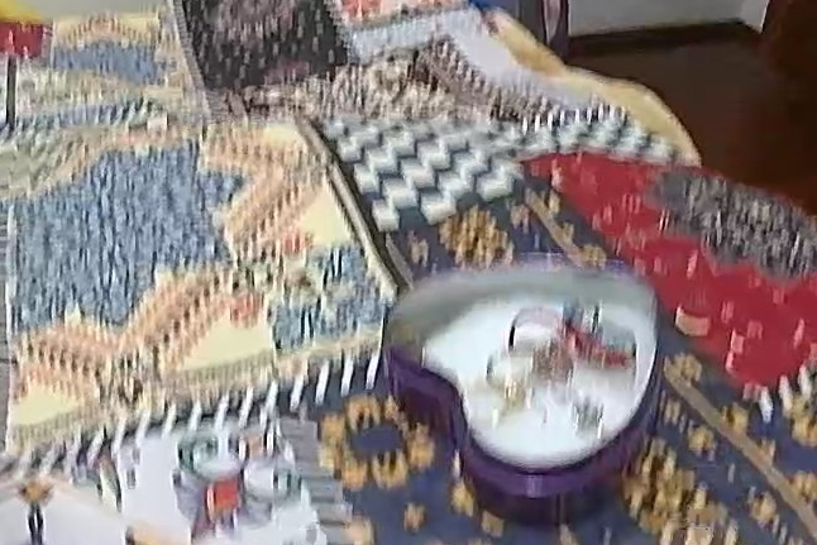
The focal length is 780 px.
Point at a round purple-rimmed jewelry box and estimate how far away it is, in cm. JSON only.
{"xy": [528, 361], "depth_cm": 26.7}
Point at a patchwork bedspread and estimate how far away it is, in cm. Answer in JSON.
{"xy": [29, 366], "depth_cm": 28.0}
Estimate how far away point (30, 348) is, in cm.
28.6
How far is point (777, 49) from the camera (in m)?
2.008
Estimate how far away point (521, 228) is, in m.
0.348
